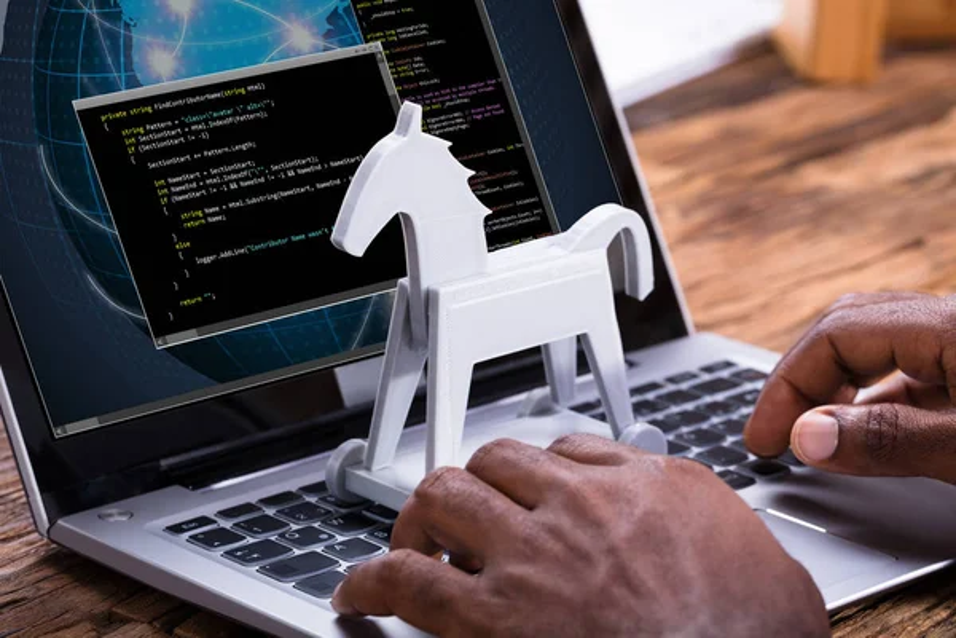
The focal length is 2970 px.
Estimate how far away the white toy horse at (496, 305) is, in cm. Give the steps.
Endpoints: (403, 104), (403, 504)
Real size ≈ 15.6 cm
Size in pixels = 504 − 104 = 400 px
Distance from the camera = focal length × real size ÷ size in pixels = 2970 × 15.6 ÷ 400 = 115.8 cm
